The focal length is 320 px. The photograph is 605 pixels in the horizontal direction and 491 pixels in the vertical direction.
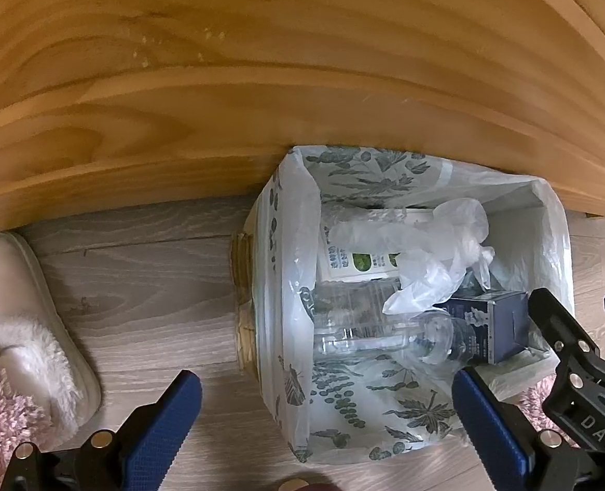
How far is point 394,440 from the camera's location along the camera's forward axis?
184 millimetres

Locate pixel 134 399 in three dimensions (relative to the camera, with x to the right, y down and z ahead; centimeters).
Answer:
(-20.1, 17.1, 30.3)

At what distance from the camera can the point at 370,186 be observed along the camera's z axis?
22.1 centimetres

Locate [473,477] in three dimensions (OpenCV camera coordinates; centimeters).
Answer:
(32.2, 43.1, 41.9)

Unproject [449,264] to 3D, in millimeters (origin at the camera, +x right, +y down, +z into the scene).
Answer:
(130, 15, 263)

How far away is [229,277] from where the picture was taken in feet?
1.148

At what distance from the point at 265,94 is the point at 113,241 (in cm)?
28.7

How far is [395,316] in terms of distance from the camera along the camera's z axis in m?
0.311

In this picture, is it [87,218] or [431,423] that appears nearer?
[431,423]

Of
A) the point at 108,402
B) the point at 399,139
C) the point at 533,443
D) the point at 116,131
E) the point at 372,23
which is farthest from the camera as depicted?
the point at 108,402

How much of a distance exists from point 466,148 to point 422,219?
127 mm

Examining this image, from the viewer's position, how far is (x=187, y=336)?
13.00 inches

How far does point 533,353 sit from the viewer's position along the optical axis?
24.6 cm

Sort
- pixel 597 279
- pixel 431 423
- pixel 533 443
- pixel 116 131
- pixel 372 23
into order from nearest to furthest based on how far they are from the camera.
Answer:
pixel 533 443 → pixel 372 23 → pixel 116 131 → pixel 431 423 → pixel 597 279

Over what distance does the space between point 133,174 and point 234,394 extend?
0.876 feet

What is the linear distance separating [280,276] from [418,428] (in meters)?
0.155

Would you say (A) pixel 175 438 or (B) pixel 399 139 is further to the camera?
(B) pixel 399 139

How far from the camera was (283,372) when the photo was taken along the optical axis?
17.3 centimetres

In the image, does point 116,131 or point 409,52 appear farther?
point 116,131

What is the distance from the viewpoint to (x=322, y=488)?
0.277m

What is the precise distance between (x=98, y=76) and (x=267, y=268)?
6.00 inches

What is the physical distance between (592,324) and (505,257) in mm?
638

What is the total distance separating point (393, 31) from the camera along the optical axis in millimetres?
82
